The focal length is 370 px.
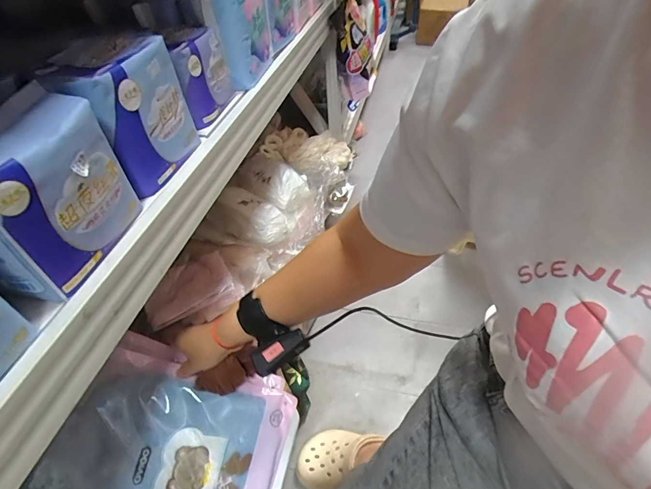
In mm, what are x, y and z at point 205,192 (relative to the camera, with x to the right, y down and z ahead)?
(-148, -63, 450)

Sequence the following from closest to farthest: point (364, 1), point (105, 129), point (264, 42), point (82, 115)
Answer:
point (82, 115), point (105, 129), point (264, 42), point (364, 1)

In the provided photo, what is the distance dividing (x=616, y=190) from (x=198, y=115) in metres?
0.45

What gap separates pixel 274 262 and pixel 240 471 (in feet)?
1.28

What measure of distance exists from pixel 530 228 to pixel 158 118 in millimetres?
357

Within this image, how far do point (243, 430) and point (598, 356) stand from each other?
0.50 m

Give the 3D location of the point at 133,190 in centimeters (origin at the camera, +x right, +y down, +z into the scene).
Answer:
(-18.9, -5.4, 36.1)

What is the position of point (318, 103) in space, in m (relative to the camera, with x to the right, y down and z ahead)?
(-0.021, -0.451, 1.172)

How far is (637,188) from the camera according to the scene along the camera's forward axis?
15.2 cm

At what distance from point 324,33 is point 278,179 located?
14.09 inches

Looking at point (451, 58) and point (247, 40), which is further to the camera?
point (247, 40)

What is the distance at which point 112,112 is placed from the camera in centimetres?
32.3

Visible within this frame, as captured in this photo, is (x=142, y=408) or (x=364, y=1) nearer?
(x=142, y=408)

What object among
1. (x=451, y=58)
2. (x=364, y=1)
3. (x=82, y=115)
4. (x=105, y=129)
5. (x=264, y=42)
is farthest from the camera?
(x=364, y=1)

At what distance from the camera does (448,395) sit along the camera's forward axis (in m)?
0.39

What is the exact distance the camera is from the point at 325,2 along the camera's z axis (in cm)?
86.0

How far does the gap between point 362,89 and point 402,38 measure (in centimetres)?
145.4

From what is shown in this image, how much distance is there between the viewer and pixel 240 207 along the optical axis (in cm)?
78.6

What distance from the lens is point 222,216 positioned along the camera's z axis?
0.77 metres

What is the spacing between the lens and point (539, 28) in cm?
18.3

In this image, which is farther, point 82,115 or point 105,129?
point 105,129

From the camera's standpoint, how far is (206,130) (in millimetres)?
486

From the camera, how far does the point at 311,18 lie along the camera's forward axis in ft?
2.63
